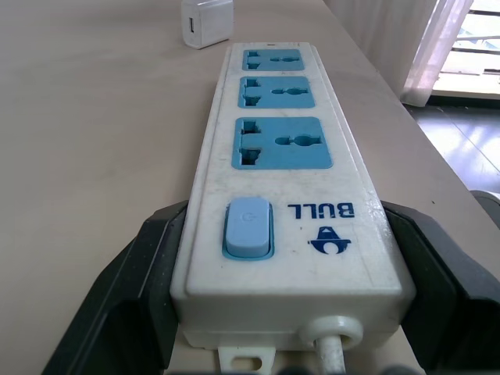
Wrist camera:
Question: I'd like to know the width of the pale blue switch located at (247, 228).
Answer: About 0.010m.

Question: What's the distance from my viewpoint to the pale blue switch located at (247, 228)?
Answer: Approximately 0.075m.

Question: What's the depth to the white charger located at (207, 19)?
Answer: Looks like 0.245m.

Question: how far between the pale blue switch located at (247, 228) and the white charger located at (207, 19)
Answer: Best guess: 0.226m.

